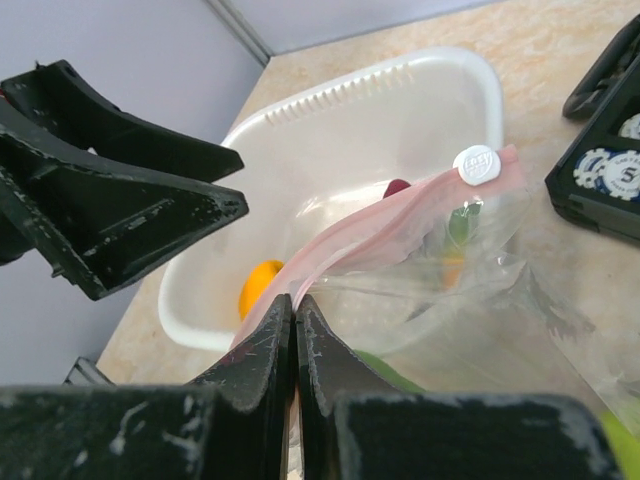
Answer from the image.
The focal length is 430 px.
What depth would a depth sensor at the camera report for point column 515, row 133?

around 48.0 cm

What depth would a depth sensor at the camera report for point column 318, row 37?

around 84.6 cm

What depth would a depth sensor at the camera report for point column 558, row 461?

around 3.0 cm

What depth would a depth sensor at the camera report for point column 494, row 159?

around 16.3 cm

